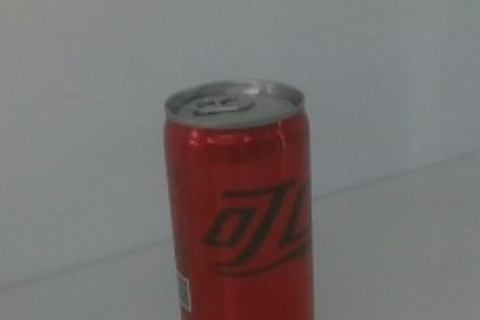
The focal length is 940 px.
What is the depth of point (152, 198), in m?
0.60
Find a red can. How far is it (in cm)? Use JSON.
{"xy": [237, 125], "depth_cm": 32.5}
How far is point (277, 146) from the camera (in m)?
0.33
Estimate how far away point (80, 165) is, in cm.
56.8
